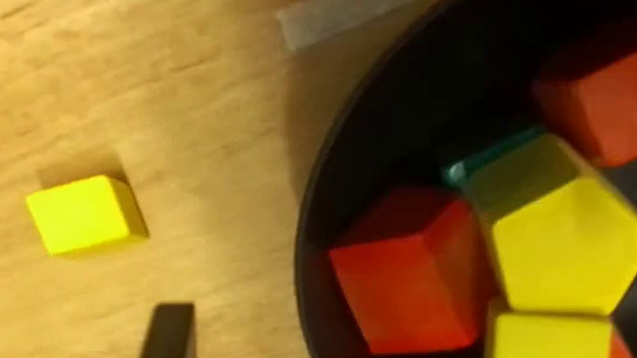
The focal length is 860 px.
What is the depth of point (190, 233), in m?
0.29
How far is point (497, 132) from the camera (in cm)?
24.9
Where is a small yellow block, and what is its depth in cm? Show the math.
Position in the image: (87, 219)
Edges: (37, 228), (136, 204)
Size in the image = √((136 - 37)² + (228 - 204)²) = 102 px
Real size ≈ 3.1 cm
Distance from the camera = focal length × real size / size in the image = 860 × 3.1 / 102 = 26.1 cm
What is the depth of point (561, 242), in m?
0.21
